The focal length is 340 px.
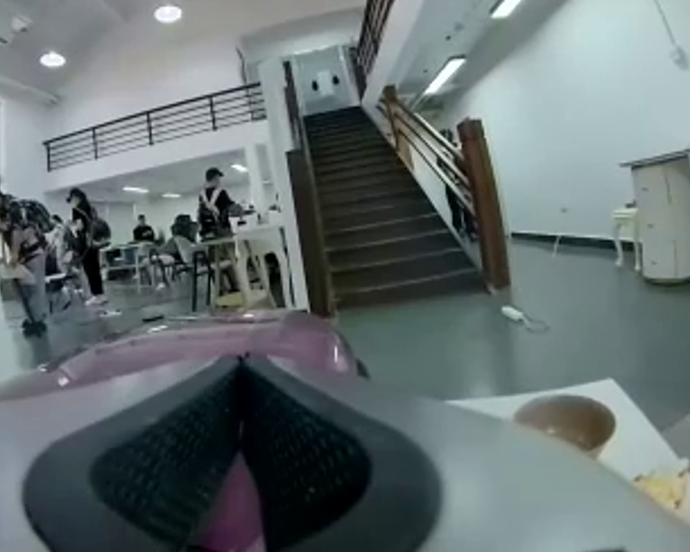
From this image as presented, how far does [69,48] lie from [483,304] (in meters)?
8.974

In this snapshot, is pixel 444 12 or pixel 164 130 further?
pixel 164 130

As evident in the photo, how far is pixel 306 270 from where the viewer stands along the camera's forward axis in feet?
8.517

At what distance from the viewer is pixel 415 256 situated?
307.5cm

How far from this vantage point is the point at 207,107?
5.902 metres

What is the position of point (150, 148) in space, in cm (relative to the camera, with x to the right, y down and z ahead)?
(-391.6, -252.1, 583.5)

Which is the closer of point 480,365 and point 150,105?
point 480,365

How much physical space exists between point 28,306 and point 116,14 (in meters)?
6.531

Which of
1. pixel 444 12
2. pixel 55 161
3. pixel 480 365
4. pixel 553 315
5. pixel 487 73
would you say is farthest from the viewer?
pixel 55 161

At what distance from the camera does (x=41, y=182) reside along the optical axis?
529.3cm

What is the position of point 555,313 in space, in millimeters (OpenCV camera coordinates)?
(1251, 260, 2042)

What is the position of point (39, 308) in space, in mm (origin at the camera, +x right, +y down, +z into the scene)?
(-2944, 509, 2592)

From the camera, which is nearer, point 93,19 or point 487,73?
point 487,73

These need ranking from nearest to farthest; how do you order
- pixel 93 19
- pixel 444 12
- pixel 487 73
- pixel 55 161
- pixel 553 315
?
pixel 553 315 → pixel 444 12 → pixel 487 73 → pixel 93 19 → pixel 55 161

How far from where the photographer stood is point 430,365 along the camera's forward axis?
174.5 centimetres

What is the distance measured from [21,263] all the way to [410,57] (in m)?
4.712

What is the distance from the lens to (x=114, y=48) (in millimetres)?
5211

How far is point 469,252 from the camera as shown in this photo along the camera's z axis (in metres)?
2.990

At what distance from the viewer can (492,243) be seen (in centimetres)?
260.3

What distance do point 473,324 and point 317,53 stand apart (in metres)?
7.382

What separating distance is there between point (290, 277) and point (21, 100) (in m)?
7.557

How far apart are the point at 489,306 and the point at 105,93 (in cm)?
783.9

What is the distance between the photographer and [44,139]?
5.230m
